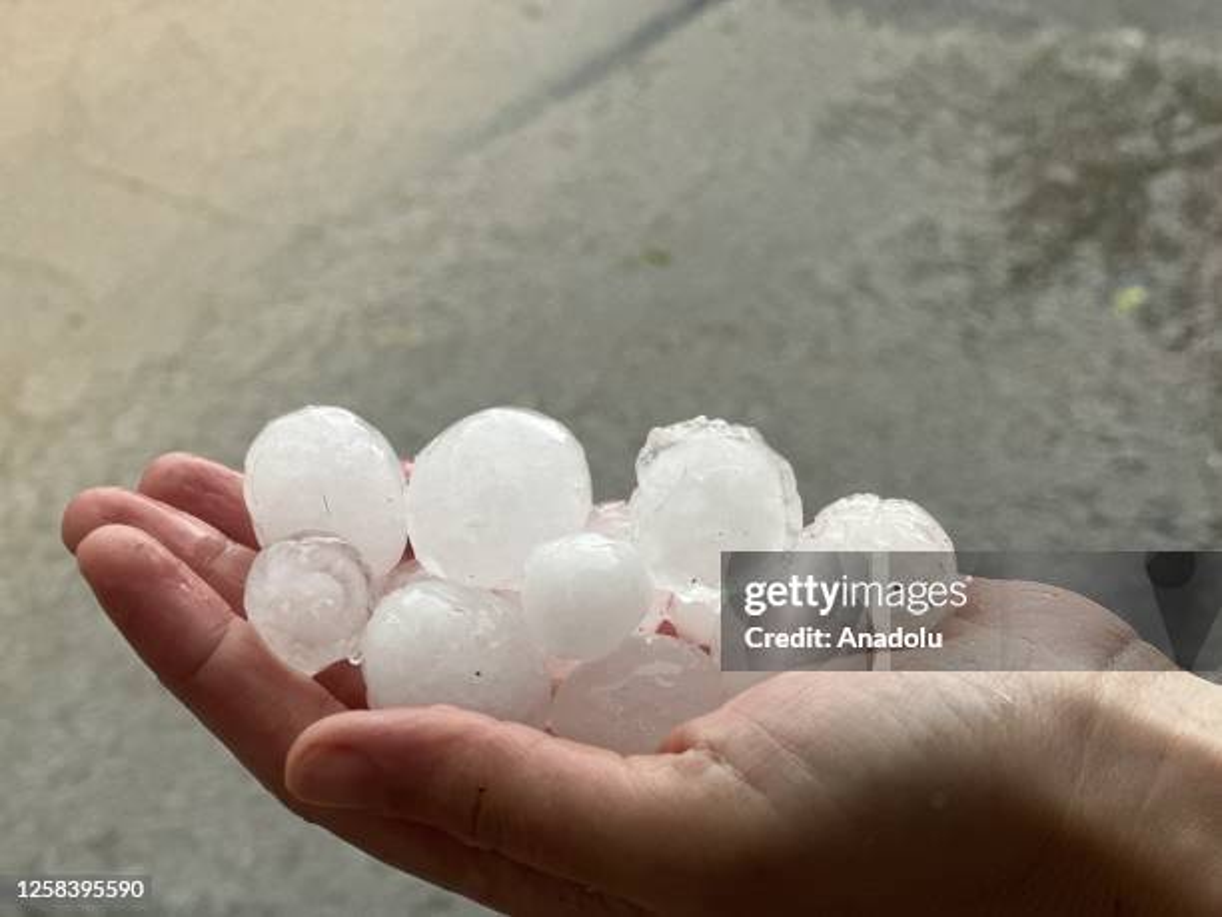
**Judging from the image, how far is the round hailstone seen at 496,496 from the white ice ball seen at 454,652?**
Around 3.1 centimeters.

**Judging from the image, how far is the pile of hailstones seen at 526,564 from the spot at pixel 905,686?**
Around 6.4 centimeters.

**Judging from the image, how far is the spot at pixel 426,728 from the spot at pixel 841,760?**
Around 5.6 centimeters.

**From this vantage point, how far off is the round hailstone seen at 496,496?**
Around 35.9 centimeters.

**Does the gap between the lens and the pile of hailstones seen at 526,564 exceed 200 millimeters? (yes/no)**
Yes.

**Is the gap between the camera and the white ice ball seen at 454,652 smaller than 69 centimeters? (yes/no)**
Yes.

